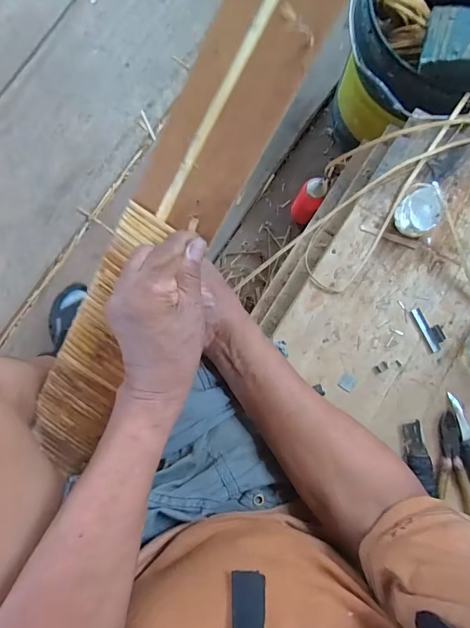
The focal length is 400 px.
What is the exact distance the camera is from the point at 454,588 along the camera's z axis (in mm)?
242

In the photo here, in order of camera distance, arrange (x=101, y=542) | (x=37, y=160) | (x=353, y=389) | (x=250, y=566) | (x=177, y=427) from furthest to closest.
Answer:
(x=37, y=160), (x=353, y=389), (x=177, y=427), (x=250, y=566), (x=101, y=542)

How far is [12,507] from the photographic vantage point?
0.295 meters

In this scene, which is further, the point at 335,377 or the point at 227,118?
the point at 335,377

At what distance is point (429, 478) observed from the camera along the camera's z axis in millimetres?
504

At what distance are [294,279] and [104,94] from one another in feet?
2.092

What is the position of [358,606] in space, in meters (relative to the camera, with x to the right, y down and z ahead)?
(0.087, 0.205, 0.284)

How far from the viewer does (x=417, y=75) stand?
0.575 m

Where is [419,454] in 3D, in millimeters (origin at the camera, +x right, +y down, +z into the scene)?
(235, 178, 515)

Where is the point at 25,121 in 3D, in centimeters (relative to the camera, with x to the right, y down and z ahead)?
(-44.6, -40.9, 84.9)

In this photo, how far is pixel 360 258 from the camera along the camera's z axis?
0.549 m

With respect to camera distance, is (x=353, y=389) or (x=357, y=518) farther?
(x=353, y=389)

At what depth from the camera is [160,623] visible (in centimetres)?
27.5

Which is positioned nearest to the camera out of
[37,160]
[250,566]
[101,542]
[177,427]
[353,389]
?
[101,542]

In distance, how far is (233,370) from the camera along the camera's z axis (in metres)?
0.370

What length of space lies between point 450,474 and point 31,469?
484mm

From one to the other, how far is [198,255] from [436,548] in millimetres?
260

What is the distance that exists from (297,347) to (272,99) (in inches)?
12.80

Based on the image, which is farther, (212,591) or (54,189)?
(54,189)

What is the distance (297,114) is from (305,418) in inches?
30.17

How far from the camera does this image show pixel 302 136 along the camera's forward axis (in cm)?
90.5

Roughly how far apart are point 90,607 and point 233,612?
0.300 ft

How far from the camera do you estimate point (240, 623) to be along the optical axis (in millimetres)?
260
